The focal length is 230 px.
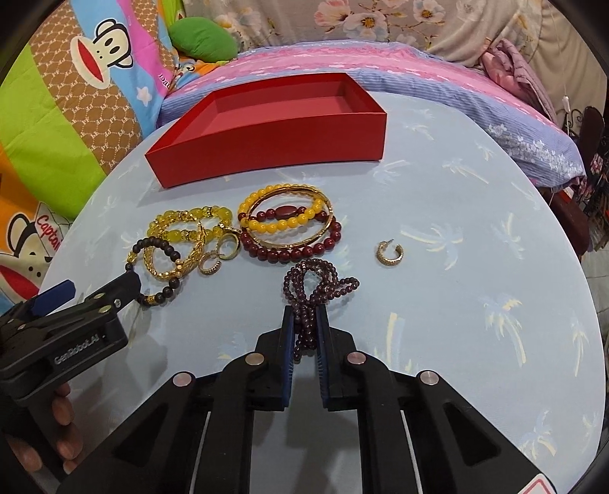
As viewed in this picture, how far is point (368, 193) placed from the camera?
0.610 feet

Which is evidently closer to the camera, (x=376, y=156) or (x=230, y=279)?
(x=230, y=279)

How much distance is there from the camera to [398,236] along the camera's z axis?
6.19 inches

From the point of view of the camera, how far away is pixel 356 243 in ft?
0.519

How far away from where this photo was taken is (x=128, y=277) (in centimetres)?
12.5

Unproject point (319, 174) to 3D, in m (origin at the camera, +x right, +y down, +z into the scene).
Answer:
(0.013, -0.074, 0.205)

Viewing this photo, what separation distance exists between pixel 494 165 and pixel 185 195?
360 millimetres

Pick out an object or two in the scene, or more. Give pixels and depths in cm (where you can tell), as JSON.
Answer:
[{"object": "pale blue tablecloth", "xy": [475, 323], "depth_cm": 11.3}, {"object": "yellow bead bracelet", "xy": [182, 224]}, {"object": "open red box", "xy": [274, 148], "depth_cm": 19.9}, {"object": "dark red bead bracelet", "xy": [300, 250]}, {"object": "dark purple bead strand", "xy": [319, 281]}]

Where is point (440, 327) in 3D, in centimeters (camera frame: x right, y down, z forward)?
(7.8, 4.2, 11.7)

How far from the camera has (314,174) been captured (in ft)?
0.674

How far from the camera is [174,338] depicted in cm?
12.9

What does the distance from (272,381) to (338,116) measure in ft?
0.632

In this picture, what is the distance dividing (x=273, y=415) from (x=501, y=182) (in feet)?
0.989

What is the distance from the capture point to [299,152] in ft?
0.666

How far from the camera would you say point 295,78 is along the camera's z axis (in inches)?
12.60

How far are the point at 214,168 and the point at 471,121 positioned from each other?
428mm

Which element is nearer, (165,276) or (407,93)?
(165,276)

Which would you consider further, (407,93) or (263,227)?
(407,93)
